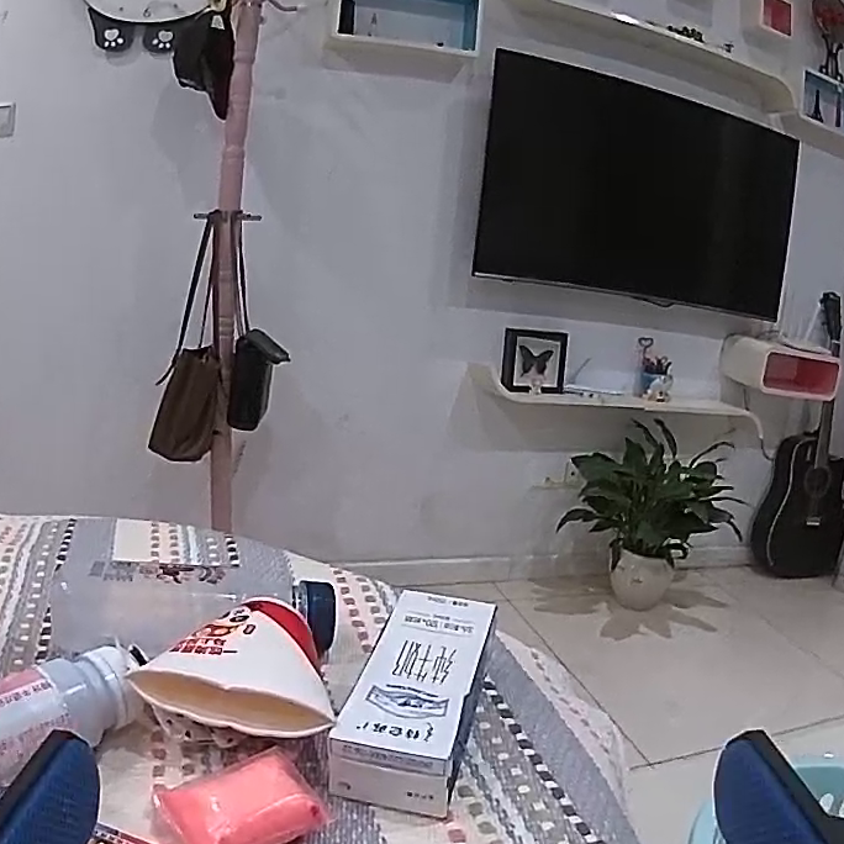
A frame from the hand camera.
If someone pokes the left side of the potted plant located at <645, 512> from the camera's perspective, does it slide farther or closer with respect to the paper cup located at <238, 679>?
farther

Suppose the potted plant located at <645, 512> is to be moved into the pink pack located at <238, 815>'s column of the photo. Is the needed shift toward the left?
yes

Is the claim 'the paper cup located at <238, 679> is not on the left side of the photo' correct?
no

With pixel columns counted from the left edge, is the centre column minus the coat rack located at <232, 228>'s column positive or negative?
positive

